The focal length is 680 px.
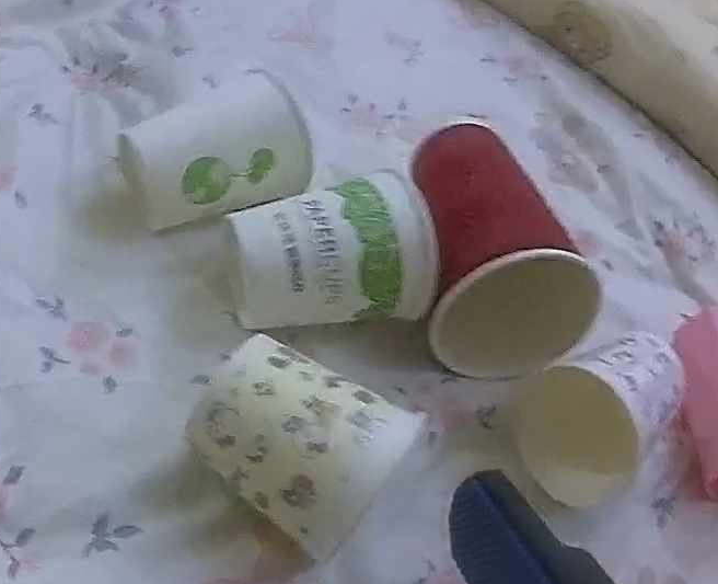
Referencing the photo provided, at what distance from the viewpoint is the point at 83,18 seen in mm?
412

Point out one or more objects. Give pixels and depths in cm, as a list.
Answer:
- green logo [220,164]: 30.7 cm
- yellow patterned cup [297,444]: 22.3 cm
- red cup [499,252]: 29.3 cm
- green-banded paper cup [324,258]: 28.2 cm

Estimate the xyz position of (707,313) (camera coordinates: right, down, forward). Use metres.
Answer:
(0.213, 0.013, 0.366)

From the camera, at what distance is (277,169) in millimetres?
321

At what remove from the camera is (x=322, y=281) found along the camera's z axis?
0.929 feet

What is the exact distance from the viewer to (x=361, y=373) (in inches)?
12.43

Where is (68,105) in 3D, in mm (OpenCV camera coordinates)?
(-167, -111, 359)

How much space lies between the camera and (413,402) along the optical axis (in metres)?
0.317

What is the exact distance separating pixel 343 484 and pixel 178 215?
162 millimetres

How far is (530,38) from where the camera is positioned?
1.842ft

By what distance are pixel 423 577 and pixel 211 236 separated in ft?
0.632

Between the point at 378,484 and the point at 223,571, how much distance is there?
0.075 meters

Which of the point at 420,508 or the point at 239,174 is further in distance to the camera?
the point at 239,174

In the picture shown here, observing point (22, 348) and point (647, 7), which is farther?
point (647, 7)

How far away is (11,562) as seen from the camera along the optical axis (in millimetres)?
216

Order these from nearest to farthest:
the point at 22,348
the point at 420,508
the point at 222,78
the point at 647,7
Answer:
1. the point at 22,348
2. the point at 420,508
3. the point at 222,78
4. the point at 647,7

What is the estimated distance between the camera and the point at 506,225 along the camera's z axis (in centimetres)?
30.6

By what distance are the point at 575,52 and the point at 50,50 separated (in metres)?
0.427
